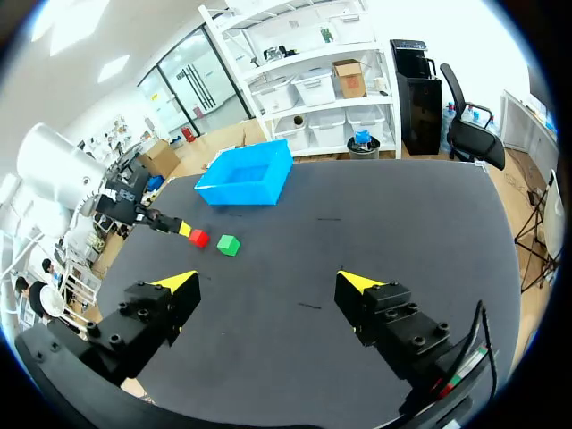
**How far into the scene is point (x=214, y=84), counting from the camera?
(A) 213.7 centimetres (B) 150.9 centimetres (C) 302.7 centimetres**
(C)

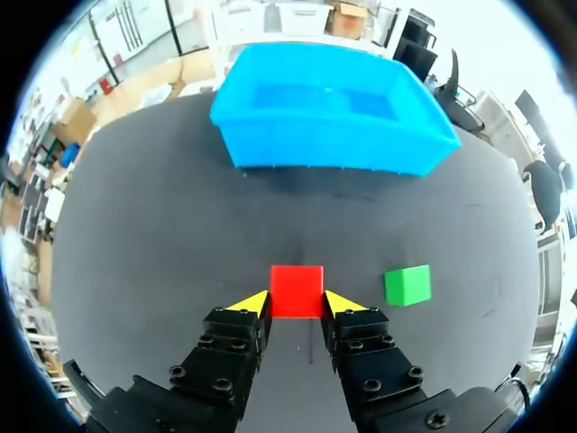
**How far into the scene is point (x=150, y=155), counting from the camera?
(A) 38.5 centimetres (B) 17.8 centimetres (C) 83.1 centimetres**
(B)

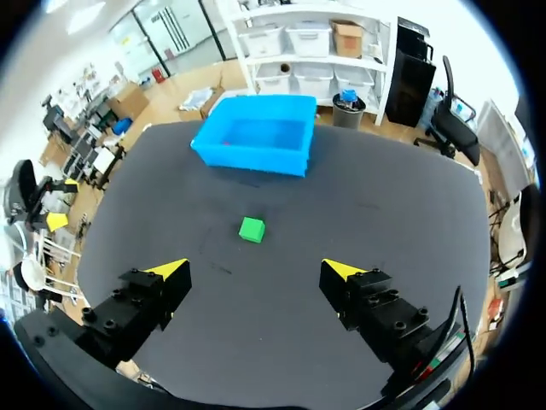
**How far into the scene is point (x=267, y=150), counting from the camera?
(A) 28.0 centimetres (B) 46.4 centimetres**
(A)

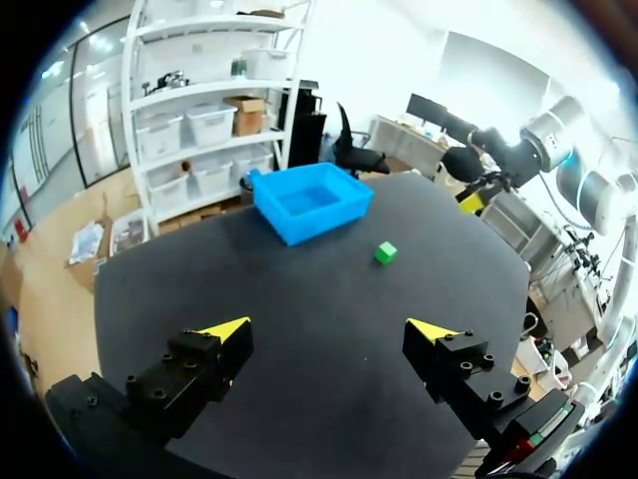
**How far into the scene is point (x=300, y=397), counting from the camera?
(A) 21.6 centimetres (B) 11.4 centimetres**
(A)

